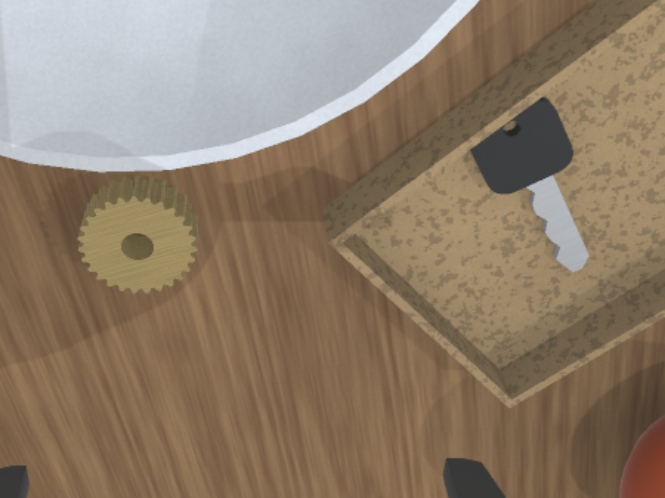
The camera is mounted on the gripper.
<question>Project the fingertip-to-spot at pixel (232, 237) vector onto the approach axis: how long is it, in inches?</question>
<answer>Looking down the gripper's axis, the fingertips are behind the spot at pixel (232, 237) by 3in.</answer>
<question>How far forward along the tool axis does the gear sit relative to the gripper's fingertips, in inches?</question>
<answer>The forward distance from the fingertips along the gripper's pointing direction to the gear is 3in.</answer>
<question>On which side, left or right, of the fingers is the gear?</question>
<answer>Measured against the claw, the gear lies left.</answer>
<question>Is the tray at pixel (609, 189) beyond where the jaws end up after a 5in advance along their pointing direction?</question>
<answer>no</answer>
<question>Need depth of the key from the camera. Measure in inches.</question>
<answer>By my estimate, the key is 7in from the camera.</answer>
<question>How far left or right should I steer the arm to line up with the key, in inches?</question>
<answer>The lateral move that lines the hand up with the key is 3in to the right.</answer>
<question>How far does the hand need to go straight ahead to be even with the spot at pixel (447, 387), in inches?</question>
<answer>Projected onto the approach axis, the distance from the fingertips to the spot at pixel (447, 387) comes to 3in.</answer>
<question>What's the spacing between the jaw tips and the spot at pixel (0, 424), in inches?</question>
<answer>The spot at pixel (0, 424) lies roughly 6in from the fingertips.</answer>
